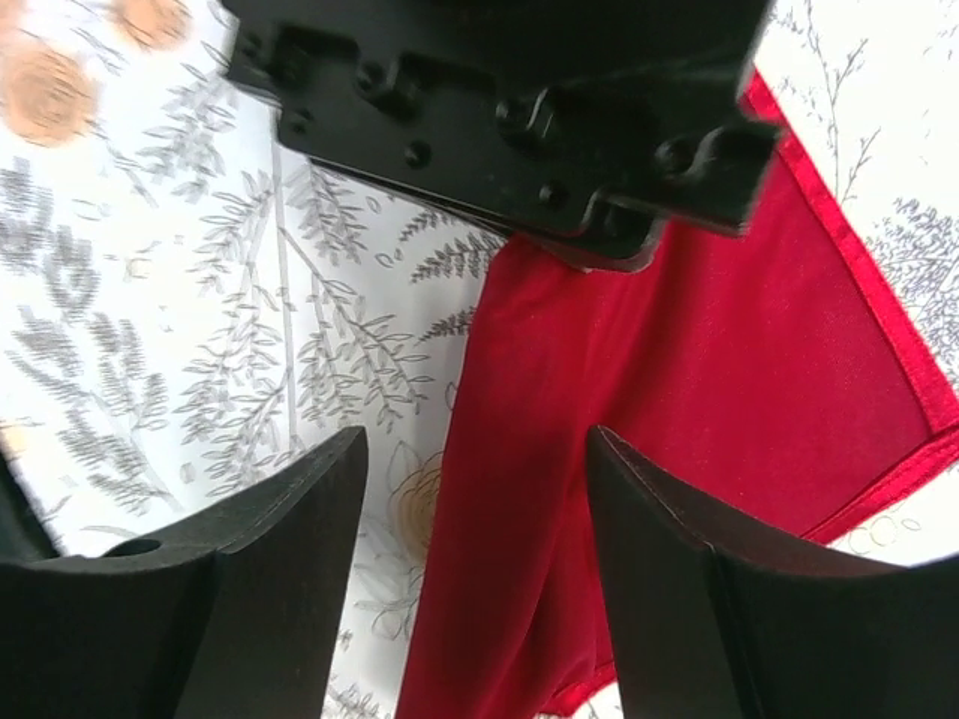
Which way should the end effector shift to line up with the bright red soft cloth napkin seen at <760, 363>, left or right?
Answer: Right.
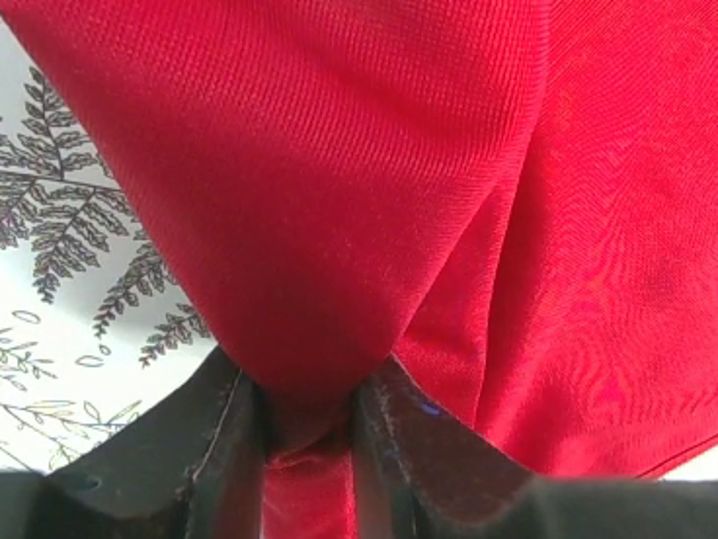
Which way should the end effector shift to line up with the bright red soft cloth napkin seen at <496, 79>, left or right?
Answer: Right.
